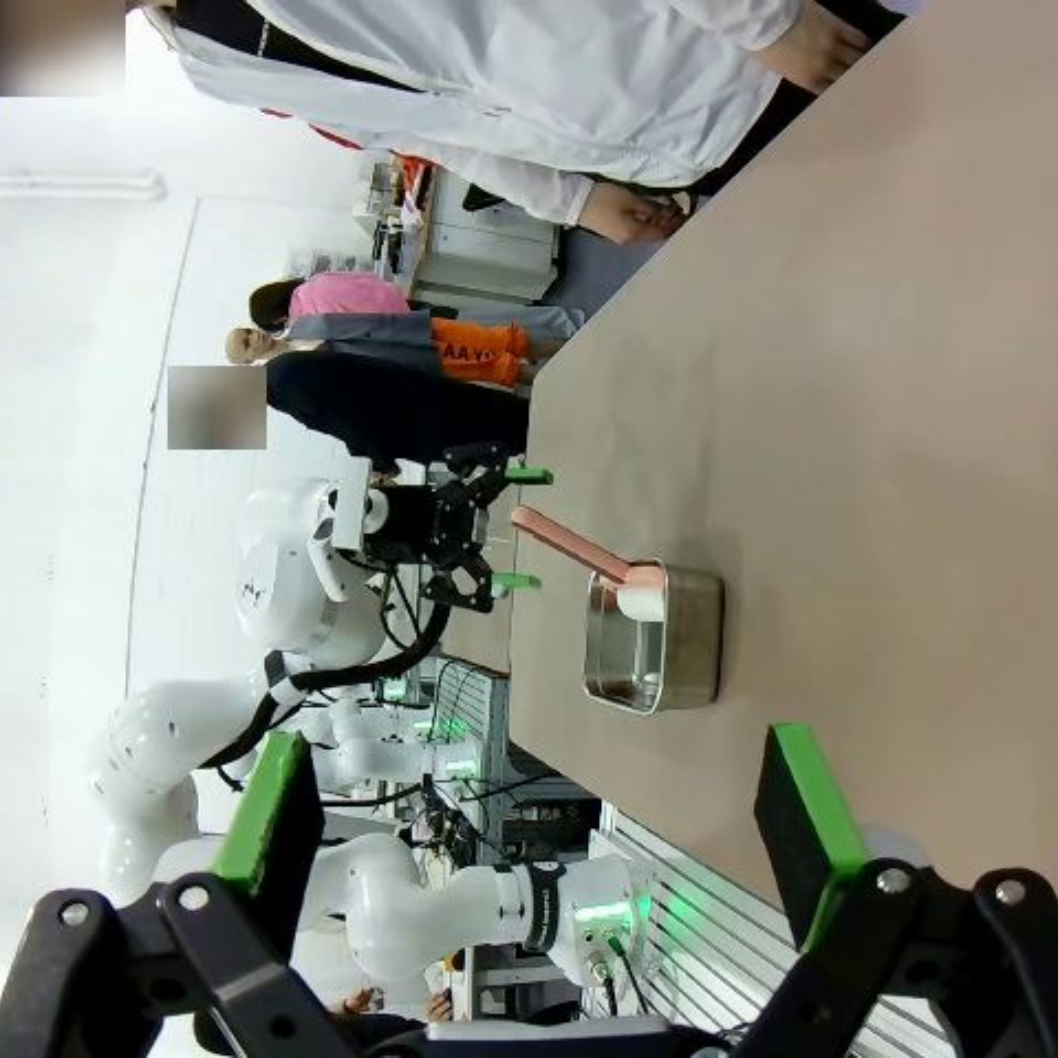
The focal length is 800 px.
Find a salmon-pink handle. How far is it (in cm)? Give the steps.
Pixel: (534, 523)
Edges: (513, 511), (626, 576)
Size in the image = sqrt((626 - 513)**2 + (576 - 511)**2) = 130 px
Actual size ~ 11.1 cm
Depth = focal length * actual size / size in the image = 800 * 11.1 / 130 = 68.3 cm
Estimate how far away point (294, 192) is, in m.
5.000
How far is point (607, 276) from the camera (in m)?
4.088
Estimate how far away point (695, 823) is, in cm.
63.3
